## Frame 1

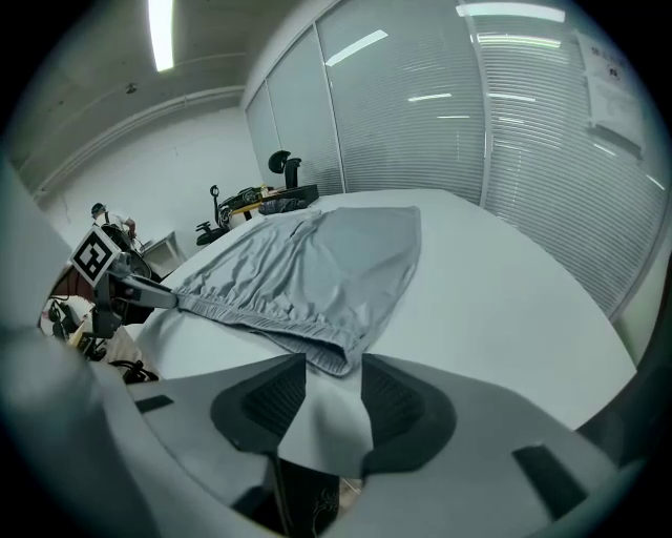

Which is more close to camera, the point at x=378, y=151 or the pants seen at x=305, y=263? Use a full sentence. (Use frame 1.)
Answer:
Between the point at x=378, y=151 and the pants seen at x=305, y=263, the one closer to the camera is the pants seen at x=305, y=263.
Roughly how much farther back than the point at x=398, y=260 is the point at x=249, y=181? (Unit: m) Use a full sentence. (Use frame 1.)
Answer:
Compared with the point at x=398, y=260, the point at x=249, y=181 is farther from the lens by 2.198 m.
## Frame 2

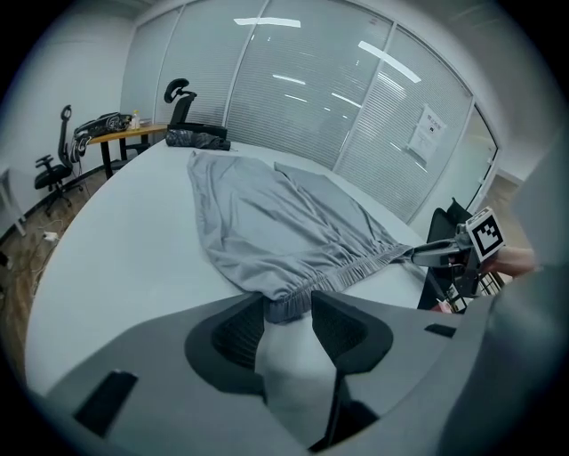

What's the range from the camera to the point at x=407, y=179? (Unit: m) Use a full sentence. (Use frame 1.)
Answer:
The distance from the camera to the point at x=407, y=179 is 0.897 m.
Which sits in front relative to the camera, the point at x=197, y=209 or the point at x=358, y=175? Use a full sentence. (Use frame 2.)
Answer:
Comparing the point at x=197, y=209 with the point at x=358, y=175, the nearer to the camera is the point at x=197, y=209.
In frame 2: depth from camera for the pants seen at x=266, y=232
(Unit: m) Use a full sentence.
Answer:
The pants seen at x=266, y=232 lies at roughly 0.179 m from the camera.
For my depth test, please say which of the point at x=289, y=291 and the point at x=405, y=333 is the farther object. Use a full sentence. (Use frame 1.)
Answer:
Depth comparison of the point at x=289, y=291 and the point at x=405, y=333: the farther is the point at x=289, y=291.
